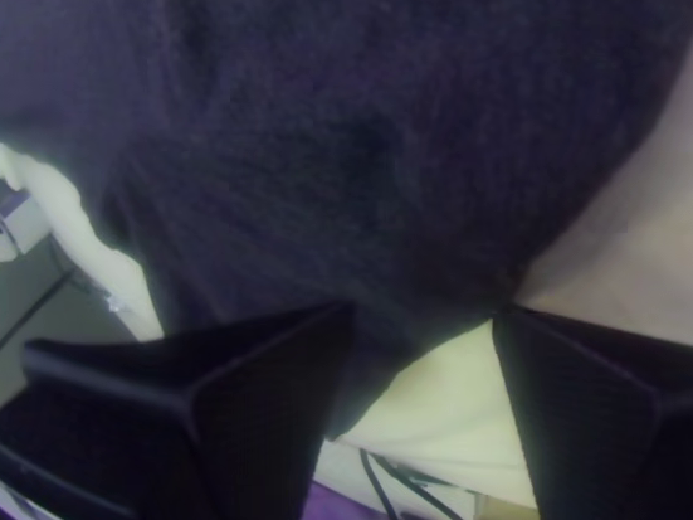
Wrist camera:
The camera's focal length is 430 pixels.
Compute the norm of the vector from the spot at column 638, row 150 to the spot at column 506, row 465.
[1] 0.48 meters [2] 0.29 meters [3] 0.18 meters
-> [3] 0.18 meters
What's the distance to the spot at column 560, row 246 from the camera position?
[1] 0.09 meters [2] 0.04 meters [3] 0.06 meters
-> [1] 0.09 meters
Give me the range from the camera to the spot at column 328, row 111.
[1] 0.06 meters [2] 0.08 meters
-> [2] 0.08 meters
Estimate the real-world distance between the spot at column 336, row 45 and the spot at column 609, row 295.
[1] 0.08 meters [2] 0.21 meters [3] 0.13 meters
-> [1] 0.08 meters
